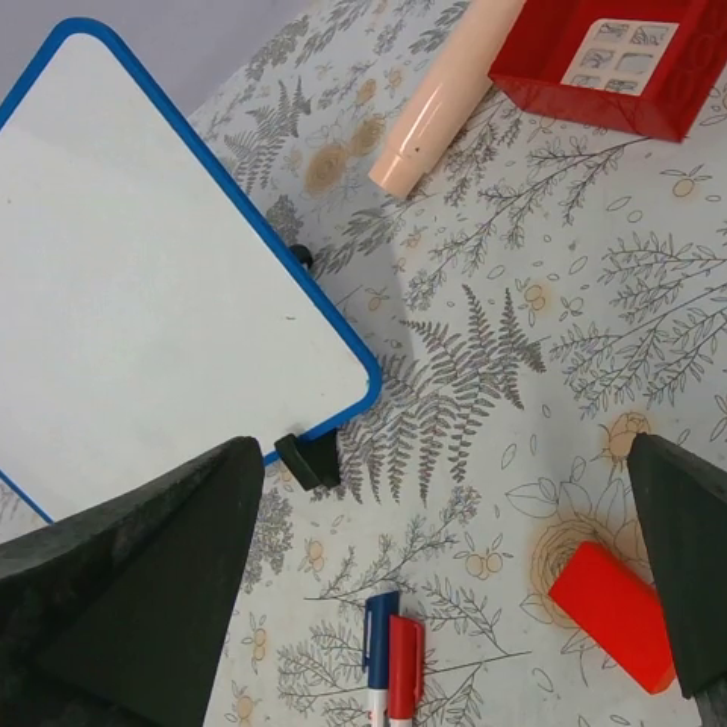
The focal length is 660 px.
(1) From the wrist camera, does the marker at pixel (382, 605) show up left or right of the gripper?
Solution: left
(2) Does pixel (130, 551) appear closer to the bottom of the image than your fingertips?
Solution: yes
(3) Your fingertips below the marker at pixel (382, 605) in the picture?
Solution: no
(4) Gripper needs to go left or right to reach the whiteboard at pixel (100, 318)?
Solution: left
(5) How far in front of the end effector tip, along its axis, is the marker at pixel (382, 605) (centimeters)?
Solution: 2.8cm
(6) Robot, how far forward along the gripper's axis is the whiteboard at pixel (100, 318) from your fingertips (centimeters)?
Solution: 16.0cm
